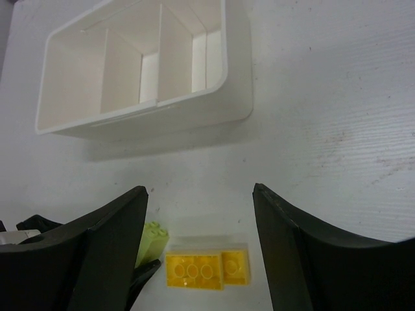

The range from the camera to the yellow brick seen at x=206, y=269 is 23.7 centimeters.
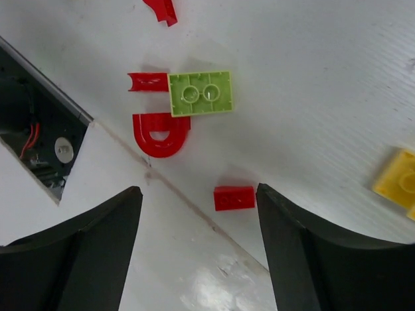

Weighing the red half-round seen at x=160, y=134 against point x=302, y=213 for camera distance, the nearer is point x=302, y=213.
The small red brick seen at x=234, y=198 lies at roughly 20.7 centimeters from the camera.
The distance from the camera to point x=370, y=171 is 17.4 centimeters.
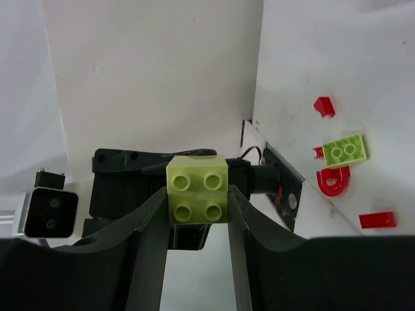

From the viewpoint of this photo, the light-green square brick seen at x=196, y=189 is 13.2 centimeters away.
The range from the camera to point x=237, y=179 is 49.3 centimeters.
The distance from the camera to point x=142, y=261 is 8.2 centimeters.
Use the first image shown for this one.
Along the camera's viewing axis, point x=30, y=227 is 21.7 centimeters out.
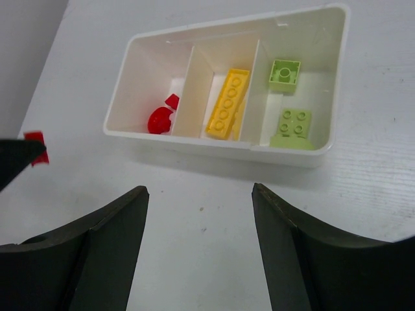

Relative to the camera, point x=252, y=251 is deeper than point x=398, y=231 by 5.5 centimeters.
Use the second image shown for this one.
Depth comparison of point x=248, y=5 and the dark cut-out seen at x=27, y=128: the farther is the dark cut-out seen at x=27, y=128.
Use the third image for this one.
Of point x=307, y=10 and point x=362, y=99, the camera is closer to point x=362, y=99.
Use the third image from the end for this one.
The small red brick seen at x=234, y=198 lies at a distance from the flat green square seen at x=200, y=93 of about 8.5 centimeters.
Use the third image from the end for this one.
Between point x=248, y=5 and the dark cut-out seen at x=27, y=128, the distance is 27.1 centimeters.
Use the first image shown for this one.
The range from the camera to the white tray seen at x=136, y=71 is 35.1 centimeters.
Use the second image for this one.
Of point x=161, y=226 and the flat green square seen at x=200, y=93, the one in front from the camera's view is the flat green square seen at x=200, y=93.
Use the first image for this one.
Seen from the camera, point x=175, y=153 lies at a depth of 31.5 centimeters.
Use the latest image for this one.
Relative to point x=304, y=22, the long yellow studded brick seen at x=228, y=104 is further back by 9.4 centimeters.
